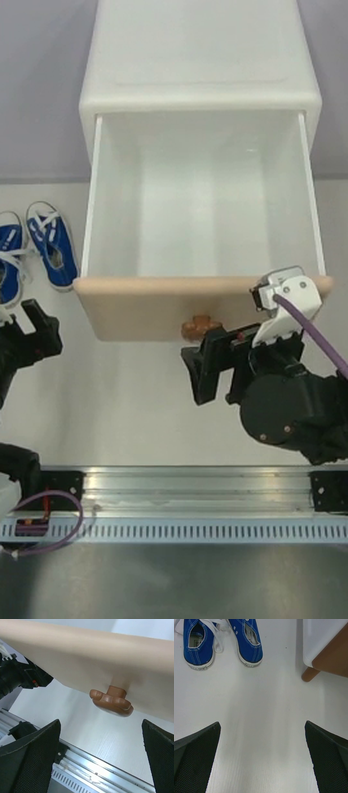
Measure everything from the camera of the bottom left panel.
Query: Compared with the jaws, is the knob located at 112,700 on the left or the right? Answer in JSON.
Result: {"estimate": "right"}
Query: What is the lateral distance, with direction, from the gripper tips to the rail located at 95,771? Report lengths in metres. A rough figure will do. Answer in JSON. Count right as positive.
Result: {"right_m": -0.02}
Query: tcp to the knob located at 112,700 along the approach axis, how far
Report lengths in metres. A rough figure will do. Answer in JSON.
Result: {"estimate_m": 0.03}
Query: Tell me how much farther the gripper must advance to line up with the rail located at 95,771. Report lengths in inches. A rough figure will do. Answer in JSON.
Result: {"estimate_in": 3}
